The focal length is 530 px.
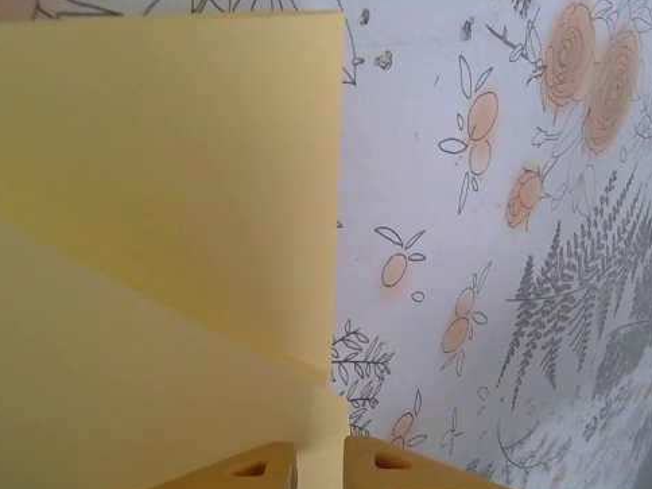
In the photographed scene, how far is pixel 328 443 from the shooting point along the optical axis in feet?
0.333

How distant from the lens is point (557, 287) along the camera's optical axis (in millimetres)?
199

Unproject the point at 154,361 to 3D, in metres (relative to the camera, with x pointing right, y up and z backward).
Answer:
(-0.024, -0.016, -0.072)

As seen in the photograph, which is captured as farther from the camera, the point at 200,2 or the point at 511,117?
the point at 511,117

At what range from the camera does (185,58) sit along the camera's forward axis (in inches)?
2.61

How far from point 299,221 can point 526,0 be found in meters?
0.081

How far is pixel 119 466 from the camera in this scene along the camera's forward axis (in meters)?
0.071

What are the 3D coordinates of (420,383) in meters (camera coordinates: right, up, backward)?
(0.026, -0.038, -0.146)

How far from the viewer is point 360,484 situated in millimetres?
72

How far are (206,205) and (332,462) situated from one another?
0.198 feet

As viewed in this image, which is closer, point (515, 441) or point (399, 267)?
point (399, 267)

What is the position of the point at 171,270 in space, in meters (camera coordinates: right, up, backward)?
(-0.021, -0.004, -0.073)

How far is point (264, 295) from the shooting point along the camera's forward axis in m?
0.086

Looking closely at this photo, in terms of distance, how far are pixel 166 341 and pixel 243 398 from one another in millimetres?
18

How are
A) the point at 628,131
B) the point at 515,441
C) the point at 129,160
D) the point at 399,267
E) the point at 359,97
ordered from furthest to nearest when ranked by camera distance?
the point at 515,441 > the point at 628,131 > the point at 399,267 > the point at 359,97 > the point at 129,160

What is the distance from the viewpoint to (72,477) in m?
0.067

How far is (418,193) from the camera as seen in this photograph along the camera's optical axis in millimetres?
117

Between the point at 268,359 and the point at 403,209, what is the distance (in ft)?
0.153

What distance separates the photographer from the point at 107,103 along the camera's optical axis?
0.061m

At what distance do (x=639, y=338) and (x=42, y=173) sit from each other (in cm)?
36.9

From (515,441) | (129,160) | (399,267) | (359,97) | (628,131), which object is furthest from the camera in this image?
(515,441)

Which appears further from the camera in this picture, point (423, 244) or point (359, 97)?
point (423, 244)

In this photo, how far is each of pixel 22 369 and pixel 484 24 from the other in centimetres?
10.8
